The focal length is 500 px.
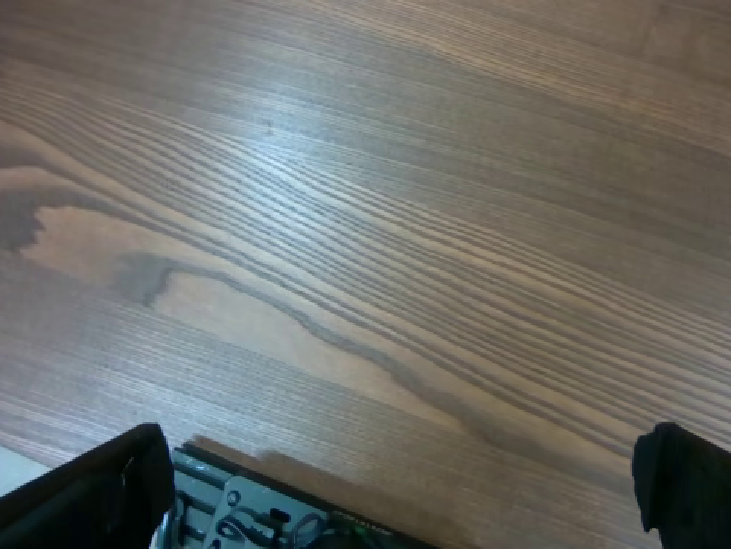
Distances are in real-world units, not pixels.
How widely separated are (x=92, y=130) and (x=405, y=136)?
263mm

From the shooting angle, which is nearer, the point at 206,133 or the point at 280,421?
the point at 280,421

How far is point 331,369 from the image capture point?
0.38 metres

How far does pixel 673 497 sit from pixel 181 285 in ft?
1.25

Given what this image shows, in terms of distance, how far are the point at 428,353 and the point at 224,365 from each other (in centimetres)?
15.8

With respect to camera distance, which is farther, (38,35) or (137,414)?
(38,35)

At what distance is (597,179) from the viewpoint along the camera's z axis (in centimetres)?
36.5

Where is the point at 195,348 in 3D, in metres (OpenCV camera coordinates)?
(-0.131, 0.058, 0.398)

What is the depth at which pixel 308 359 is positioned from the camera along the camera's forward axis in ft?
1.26

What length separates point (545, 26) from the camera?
38.4 centimetres

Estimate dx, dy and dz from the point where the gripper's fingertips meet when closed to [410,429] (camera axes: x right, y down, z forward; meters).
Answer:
(0.026, 0.081, 0.272)

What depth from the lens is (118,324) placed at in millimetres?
410

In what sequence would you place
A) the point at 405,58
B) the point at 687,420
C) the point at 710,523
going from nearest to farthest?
1. the point at 710,523
2. the point at 687,420
3. the point at 405,58

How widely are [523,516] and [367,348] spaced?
16.7 cm

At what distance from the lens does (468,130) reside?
38.4 centimetres

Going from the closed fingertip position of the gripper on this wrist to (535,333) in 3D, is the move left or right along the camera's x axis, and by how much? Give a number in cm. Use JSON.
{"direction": "right", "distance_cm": 11.9}

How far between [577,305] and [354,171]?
0.20 metres

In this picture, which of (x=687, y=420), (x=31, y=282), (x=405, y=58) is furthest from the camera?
(x=31, y=282)

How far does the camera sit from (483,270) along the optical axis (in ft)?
1.22

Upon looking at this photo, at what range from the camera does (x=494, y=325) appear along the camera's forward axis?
36.5 centimetres

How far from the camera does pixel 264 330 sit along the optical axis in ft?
1.28

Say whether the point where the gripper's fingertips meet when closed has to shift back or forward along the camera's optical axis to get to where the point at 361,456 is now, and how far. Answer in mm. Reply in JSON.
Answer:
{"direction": "forward", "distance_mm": 276}

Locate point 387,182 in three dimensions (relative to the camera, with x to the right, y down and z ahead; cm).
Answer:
(1.8, -7.2, 38.9)

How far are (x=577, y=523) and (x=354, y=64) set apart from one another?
391 mm

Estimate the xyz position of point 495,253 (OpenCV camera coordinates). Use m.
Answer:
(0.100, -0.016, 0.371)

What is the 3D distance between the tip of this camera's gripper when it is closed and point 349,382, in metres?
0.29

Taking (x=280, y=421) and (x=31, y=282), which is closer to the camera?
(x=280, y=421)
